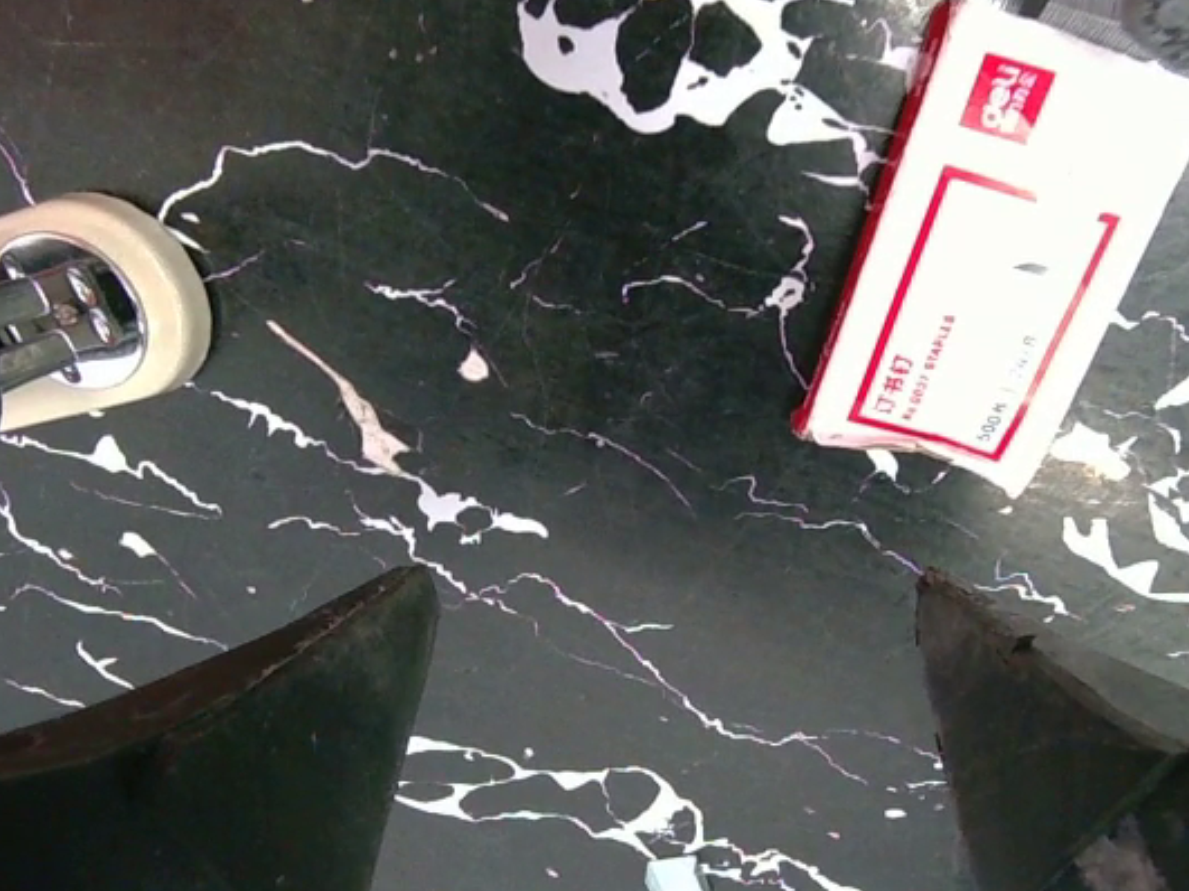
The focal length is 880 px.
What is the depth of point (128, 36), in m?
0.141
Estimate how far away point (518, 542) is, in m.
0.175
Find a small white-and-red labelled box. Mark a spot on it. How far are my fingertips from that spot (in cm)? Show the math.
Where the fingertips would meet: pixel (670, 589), depth ~ 14.9 cm
Small white-and-red labelled box: pixel (1044, 144), depth ~ 12.2 cm
Ahead = object depth - fingertip depth = 12.2 - 14.9 = -2.7 cm
Right of the fingertips ~ 5.3 cm
Down from the fingertips ~ -6.6 cm
Total distance = sqrt(ahead**2 + right**2 + down**2) = sqrt((-2.7)**2 + 5.3**2 + (-6.6)**2) = 8.9 cm
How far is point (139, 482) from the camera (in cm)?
17.9
